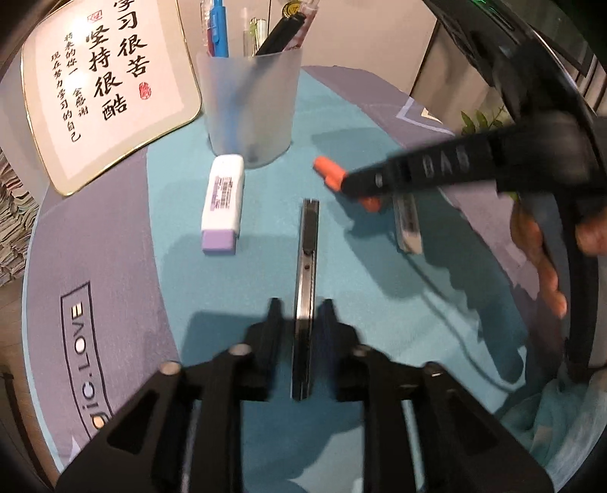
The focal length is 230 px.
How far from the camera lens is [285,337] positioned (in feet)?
0.395

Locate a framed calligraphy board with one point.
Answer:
(103, 83)

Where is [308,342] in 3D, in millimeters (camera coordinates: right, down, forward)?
(2, 51, 118)

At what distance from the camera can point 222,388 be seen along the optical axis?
5.7 centimetres

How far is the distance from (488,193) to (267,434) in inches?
12.57

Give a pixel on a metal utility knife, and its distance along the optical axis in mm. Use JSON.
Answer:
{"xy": [306, 281], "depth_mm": 134}

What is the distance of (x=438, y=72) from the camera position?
1.843ft

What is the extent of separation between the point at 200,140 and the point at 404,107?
29.5cm

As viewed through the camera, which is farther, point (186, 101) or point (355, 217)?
point (186, 101)

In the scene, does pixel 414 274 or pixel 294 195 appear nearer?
pixel 414 274

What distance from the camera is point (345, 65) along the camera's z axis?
51.3cm

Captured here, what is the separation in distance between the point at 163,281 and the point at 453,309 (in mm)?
196

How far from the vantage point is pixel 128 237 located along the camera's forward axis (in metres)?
0.136

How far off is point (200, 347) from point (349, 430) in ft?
0.308

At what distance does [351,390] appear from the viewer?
66 mm

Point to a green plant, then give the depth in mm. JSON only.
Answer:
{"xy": [482, 121], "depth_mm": 358}

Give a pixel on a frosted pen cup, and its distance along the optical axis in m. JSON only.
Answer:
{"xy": [250, 102], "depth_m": 0.129}

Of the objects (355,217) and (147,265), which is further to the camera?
(355,217)

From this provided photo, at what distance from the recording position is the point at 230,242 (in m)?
0.134

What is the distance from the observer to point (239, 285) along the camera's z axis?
13.2 cm

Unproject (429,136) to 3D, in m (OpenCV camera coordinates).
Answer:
(0.166, -0.148, 0.252)
